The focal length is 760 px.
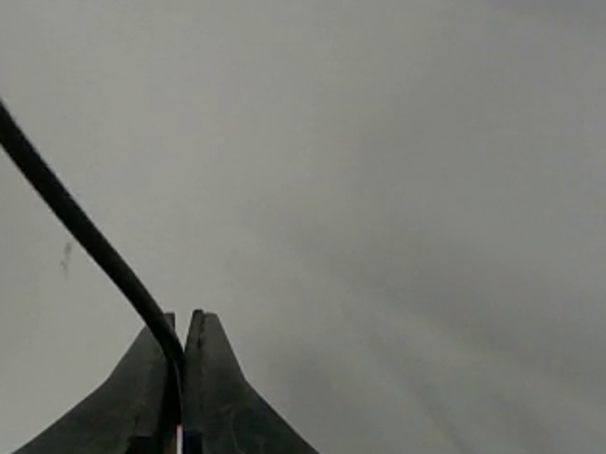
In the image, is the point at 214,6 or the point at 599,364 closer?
the point at 599,364

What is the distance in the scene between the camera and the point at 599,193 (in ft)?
0.617

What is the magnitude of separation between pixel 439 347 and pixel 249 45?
0.344 ft

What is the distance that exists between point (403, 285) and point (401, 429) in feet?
0.128

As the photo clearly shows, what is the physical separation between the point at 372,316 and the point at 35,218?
13.5 centimetres

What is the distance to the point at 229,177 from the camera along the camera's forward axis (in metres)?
0.235

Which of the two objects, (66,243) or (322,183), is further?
(66,243)

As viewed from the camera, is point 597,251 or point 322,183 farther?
point 322,183

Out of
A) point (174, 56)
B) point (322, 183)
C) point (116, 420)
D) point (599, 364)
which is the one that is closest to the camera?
point (116, 420)

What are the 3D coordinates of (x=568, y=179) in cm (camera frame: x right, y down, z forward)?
(6.3, -1.1, 19.1)

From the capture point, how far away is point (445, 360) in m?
0.205

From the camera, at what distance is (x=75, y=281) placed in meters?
0.265

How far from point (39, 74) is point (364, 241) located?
0.142 m

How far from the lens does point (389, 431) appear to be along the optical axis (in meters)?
0.212

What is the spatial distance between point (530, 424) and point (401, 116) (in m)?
0.085

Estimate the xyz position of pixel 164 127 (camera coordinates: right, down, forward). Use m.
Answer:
(-0.046, -0.032, 0.246)

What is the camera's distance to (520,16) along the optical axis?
19.6cm

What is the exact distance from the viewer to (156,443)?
8.3 centimetres

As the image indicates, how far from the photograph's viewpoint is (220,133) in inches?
9.31

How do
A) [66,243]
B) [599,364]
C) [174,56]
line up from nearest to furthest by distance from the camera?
[599,364]
[174,56]
[66,243]

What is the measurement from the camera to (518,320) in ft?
0.644

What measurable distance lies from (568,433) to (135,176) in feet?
0.493

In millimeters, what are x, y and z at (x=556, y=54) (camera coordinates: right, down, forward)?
(61, -42, 192)
